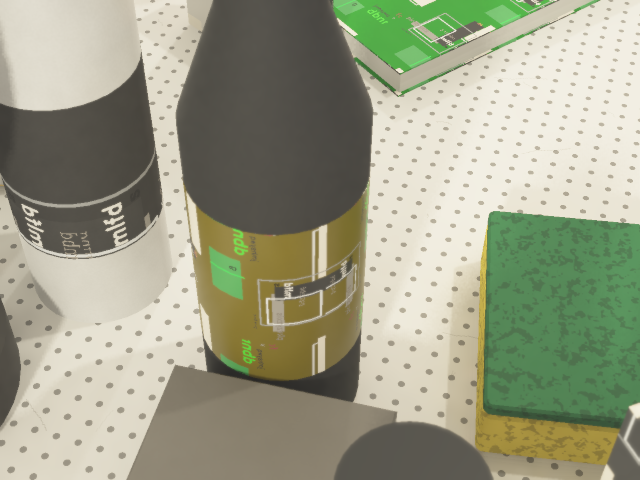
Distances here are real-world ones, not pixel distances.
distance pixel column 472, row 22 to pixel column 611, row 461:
37.1 centimetres
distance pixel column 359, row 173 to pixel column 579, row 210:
19.9 centimetres
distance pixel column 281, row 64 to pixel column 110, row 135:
11.0 centimetres
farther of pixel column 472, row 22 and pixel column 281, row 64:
pixel column 472, row 22
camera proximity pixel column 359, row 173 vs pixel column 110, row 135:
pixel column 359, row 173
